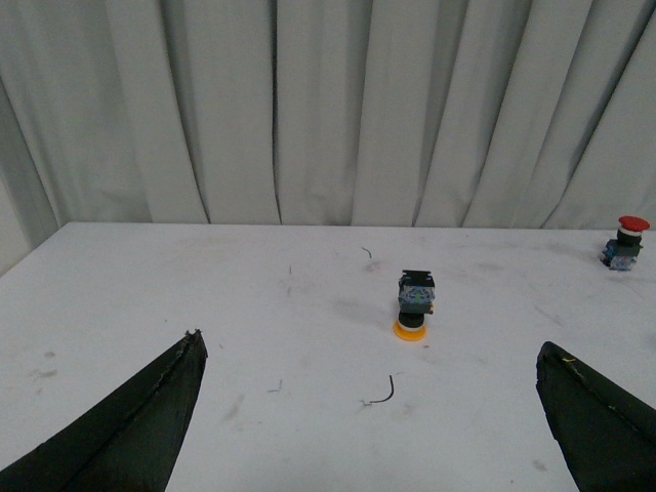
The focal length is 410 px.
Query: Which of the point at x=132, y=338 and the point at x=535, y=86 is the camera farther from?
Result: point at x=535, y=86
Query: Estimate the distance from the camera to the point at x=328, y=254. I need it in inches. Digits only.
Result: 24.5
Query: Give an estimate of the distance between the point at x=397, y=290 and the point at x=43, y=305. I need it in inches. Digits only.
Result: 17.8
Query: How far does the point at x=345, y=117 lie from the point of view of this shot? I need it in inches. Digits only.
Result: 23.1
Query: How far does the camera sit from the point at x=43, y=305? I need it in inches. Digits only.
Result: 20.0
